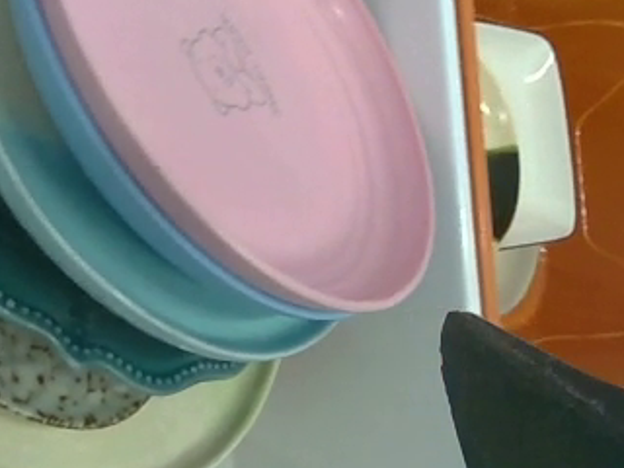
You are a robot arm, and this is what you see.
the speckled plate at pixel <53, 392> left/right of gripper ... Left
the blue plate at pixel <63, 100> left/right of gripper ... Left
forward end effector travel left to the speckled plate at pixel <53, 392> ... 5 cm
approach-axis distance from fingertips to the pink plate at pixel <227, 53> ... 14 cm
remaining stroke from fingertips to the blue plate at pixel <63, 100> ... 7 cm
